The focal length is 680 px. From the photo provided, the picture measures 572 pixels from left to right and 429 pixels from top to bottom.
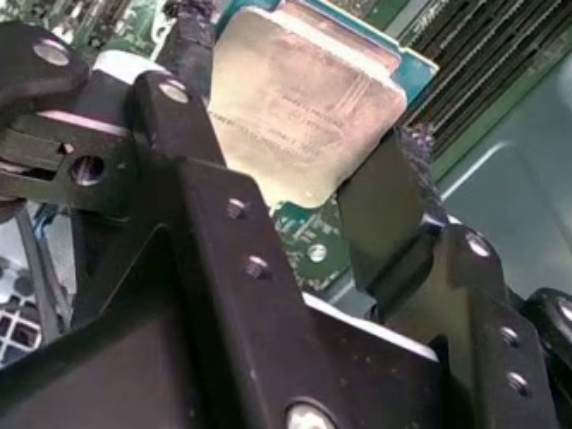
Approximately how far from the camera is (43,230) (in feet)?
0.827

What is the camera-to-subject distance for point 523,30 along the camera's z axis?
0.223 metres

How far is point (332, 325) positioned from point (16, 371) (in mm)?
41

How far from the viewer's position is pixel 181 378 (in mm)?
69

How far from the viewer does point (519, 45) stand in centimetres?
23.0

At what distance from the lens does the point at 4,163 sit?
97mm

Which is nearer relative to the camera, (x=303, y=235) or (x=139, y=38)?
(x=139, y=38)

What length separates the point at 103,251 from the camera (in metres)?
0.105

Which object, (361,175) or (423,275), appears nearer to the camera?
(423,275)

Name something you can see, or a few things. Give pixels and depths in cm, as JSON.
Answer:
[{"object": "cpu", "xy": [308, 108], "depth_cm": 14.5}]

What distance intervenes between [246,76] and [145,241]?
6.0 cm

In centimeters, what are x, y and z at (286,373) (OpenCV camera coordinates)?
(0.0, 1.5, 6.8)

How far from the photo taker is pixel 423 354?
0.315ft

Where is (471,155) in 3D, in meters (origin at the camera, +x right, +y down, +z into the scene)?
(0.068, -0.022, 0.257)

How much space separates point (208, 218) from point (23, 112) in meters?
0.033

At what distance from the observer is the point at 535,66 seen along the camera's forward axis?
23.6 centimetres

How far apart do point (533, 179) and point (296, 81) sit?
11.8 centimetres
